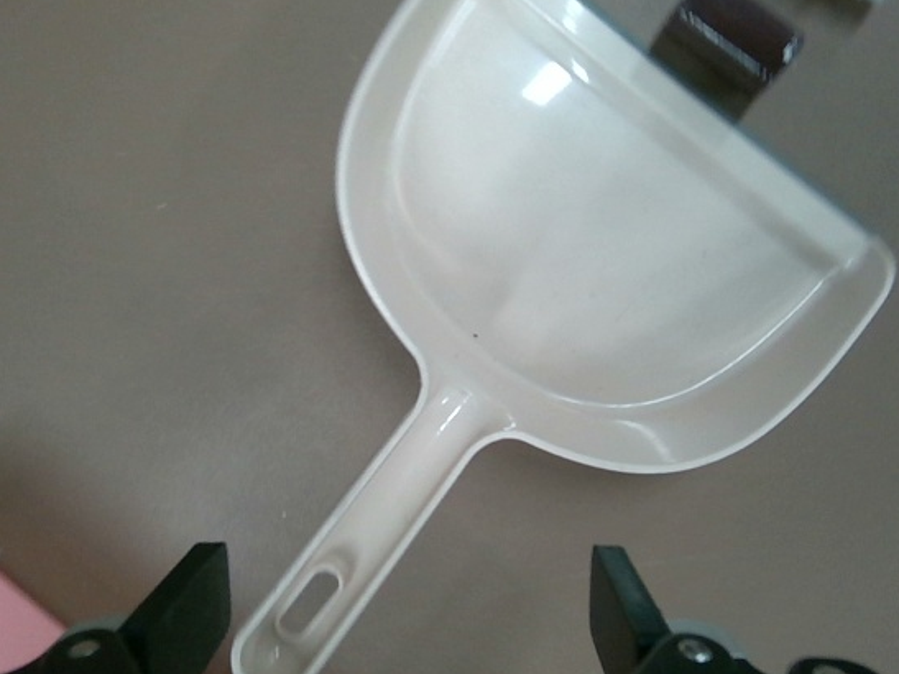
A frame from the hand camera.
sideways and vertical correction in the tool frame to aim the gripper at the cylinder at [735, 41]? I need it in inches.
right: 5.0, up: 6.9
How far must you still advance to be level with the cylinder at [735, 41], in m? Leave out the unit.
0.108
